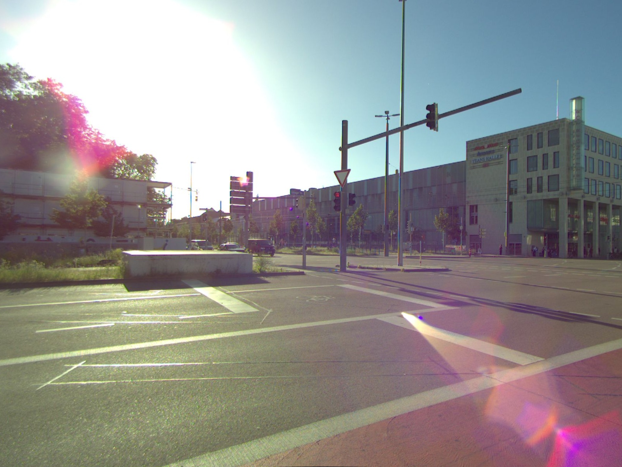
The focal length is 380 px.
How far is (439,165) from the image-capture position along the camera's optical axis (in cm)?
7814

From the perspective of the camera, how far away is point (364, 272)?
14.5m

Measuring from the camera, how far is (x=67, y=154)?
5077 cm

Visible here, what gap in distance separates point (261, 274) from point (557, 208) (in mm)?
61761

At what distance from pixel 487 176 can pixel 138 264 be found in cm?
6933

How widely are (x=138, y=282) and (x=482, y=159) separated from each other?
71028 millimetres

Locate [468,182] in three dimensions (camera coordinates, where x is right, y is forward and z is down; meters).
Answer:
(30.16, 72.33, -9.42)

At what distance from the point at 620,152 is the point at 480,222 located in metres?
29.0

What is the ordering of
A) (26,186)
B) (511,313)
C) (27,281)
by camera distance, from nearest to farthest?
(511,313) < (27,281) < (26,186)

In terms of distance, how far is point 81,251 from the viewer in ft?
86.2

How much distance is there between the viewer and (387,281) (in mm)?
12018

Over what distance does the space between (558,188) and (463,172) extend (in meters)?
17.8

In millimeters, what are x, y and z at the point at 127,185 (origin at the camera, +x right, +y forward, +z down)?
(-21486, 45815, -5469)

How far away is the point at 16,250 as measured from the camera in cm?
2408

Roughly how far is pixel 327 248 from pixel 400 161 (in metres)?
30.1

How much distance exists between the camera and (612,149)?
67954 millimetres

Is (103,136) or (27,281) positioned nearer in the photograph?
(27,281)

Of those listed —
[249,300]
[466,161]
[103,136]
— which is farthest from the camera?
[466,161]

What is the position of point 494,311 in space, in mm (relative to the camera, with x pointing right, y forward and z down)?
(3680, 7547, 1506)

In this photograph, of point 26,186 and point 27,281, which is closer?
point 27,281

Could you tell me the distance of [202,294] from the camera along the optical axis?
900cm

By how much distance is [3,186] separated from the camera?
4003 centimetres

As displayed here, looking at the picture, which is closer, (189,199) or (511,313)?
(511,313)
